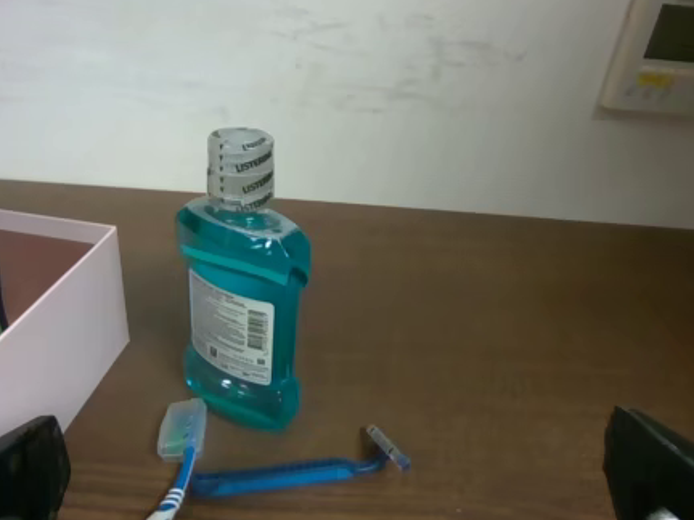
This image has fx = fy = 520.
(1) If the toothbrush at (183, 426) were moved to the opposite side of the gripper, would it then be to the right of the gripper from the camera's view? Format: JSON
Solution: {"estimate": "yes"}
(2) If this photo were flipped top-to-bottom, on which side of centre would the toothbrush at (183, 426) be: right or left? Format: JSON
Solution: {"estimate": "left"}
